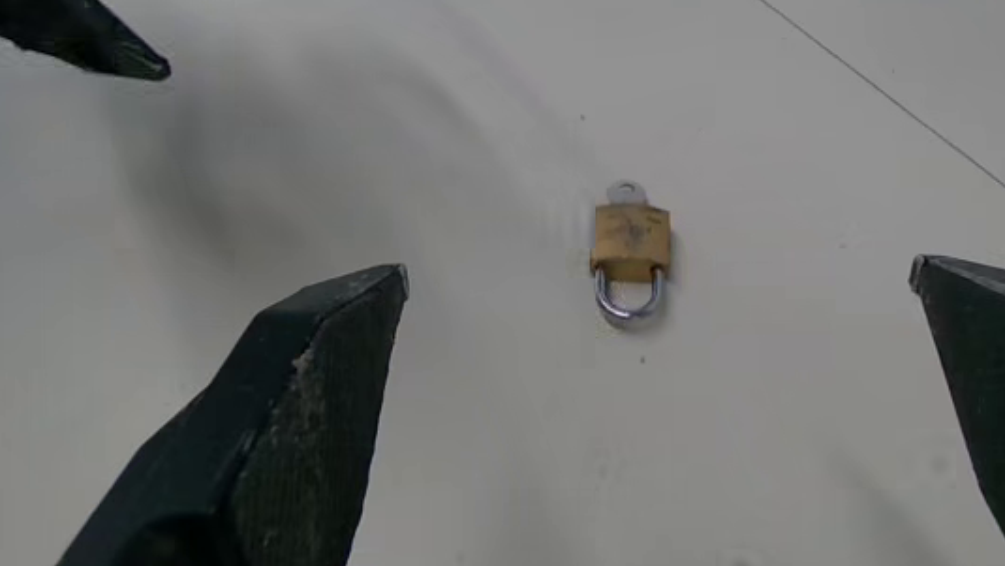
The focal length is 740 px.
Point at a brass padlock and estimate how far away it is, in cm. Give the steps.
Pixel: (630, 251)
Endpoints: (590, 252), (669, 252)
Size in pixels = 669 − 590 = 79 px
True size ≈ 2.3 cm
Depth = focal length × true size ÷ size in pixels = 740 × 2.3 ÷ 79 = 21.5 cm
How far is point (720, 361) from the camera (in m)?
0.205
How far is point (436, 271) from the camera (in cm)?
22.4
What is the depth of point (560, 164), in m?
0.259
